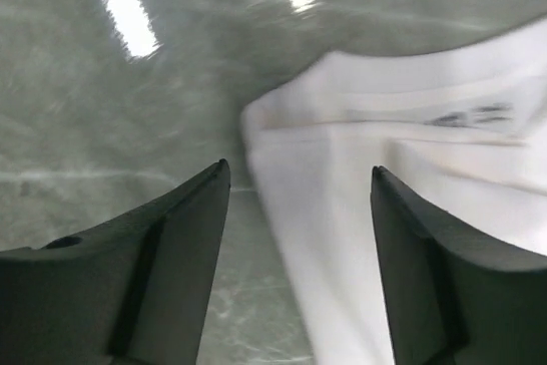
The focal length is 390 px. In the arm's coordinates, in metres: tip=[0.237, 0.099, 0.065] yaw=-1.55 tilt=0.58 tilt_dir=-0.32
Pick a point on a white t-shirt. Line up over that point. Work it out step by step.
White t-shirt: at (509, 128)
Spot straight below the gripper: (279, 120)
Offset right in the picture ≈ 0.139 m
Offset up in the picture ≈ -0.012 m
Picture right, in the arm's axes = (cos(yaw), sin(yaw)) = (cos(-1.55), sin(-1.55)) = (0.021, -1.000)
Picture up, in the arm's axes = (-sin(yaw), cos(yaw)) = (1.000, 0.021)
Move = offset right × picture right + offset up × picture up = 0.139 × (0.021, -1.000) + (-0.012) × (1.000, 0.021) = (-0.009, -0.139) m
Target = tip + move = (0.237, 0.099) + (-0.009, -0.139) = (0.228, -0.040) m
Distance to move = √((-0.009)² + (-0.139)²) = 0.139 m
Already lined up (within 0.02 m)? 0.139 ≥ 0.02, so no
